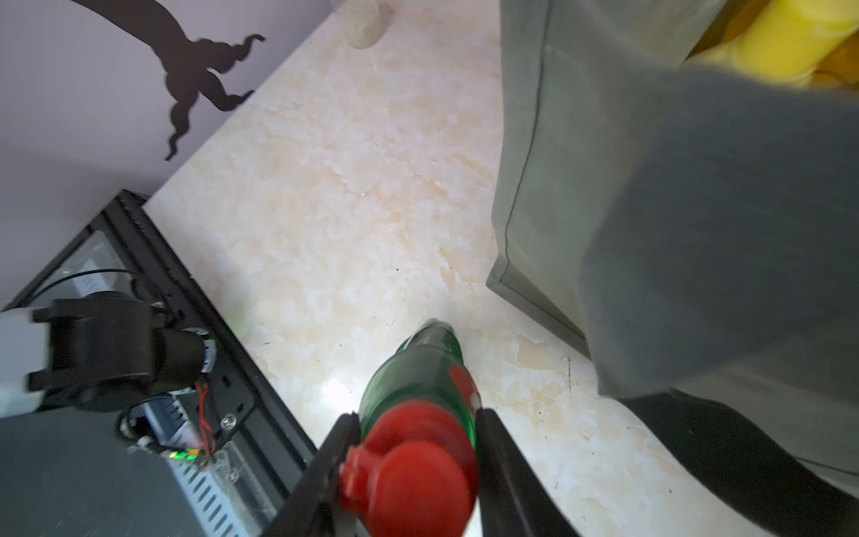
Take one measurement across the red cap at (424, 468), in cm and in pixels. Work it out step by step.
Physical span ~ 3.3 cm
Edges: (341, 468), (477, 468)
Apparent span = 477 - 341 = 136 px
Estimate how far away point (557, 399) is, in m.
0.289
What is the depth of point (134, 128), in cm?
45.5
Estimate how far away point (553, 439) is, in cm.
28.1
